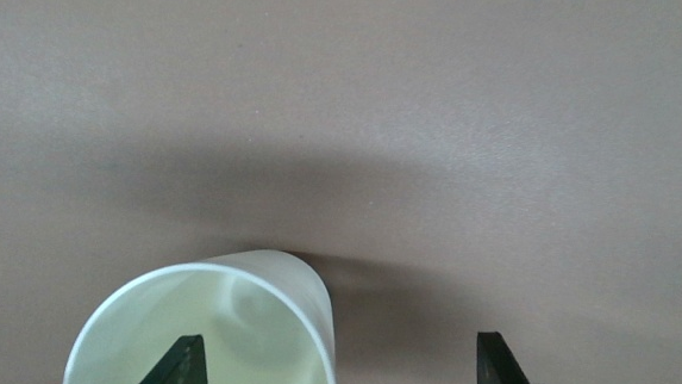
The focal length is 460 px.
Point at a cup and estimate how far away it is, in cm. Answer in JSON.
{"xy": [258, 307], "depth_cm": 20.5}
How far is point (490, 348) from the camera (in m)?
0.134
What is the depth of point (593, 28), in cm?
20.0
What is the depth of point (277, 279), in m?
0.140
